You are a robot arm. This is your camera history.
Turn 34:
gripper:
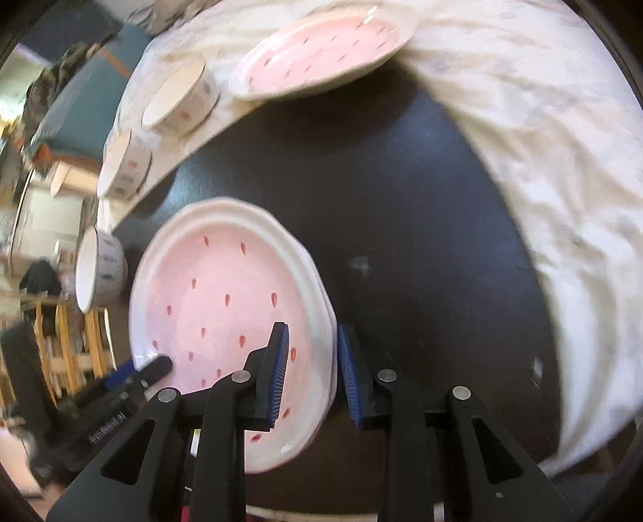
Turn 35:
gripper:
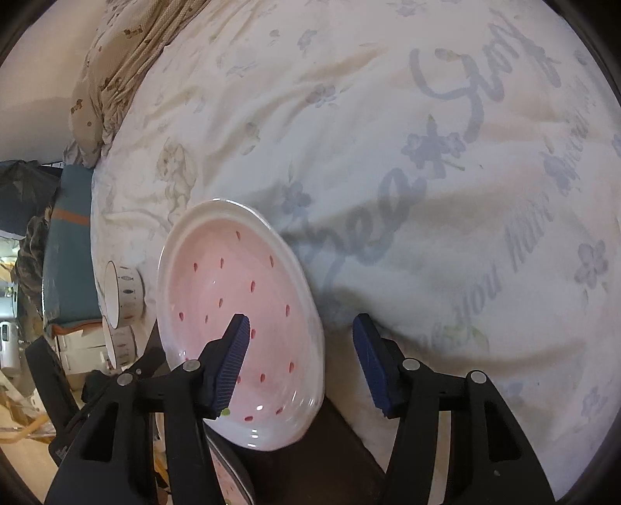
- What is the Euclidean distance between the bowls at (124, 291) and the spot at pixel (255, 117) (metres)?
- 0.301 m
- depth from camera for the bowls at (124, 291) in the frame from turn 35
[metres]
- 0.280 m
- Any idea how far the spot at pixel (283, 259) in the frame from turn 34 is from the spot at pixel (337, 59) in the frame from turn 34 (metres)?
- 0.218 m
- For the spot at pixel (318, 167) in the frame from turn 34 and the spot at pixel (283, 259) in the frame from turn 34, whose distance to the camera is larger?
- the spot at pixel (318, 167) in the frame from turn 34
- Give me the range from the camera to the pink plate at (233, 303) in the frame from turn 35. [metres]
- 0.183 m
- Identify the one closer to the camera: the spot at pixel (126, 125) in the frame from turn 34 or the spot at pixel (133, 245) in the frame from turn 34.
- the spot at pixel (133, 245) in the frame from turn 34
